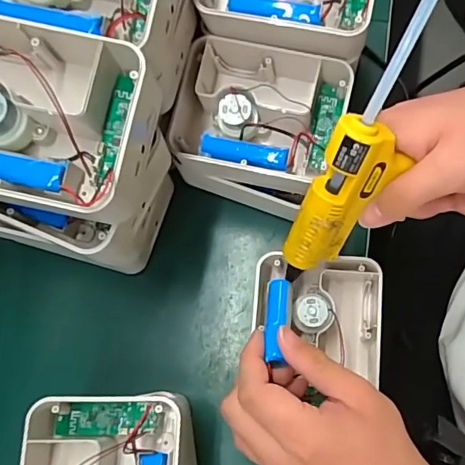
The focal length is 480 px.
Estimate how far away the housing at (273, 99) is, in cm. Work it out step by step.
Endpoints: (183, 78), (347, 110)
True size ≈ 13.0 cm
Size in pixels = √((347 − 183)² + (110 − 78)²) = 167 px
Depth = focal length × true size ÷ size in pixels = 480 × 13.0 ÷ 167 = 37.4 cm
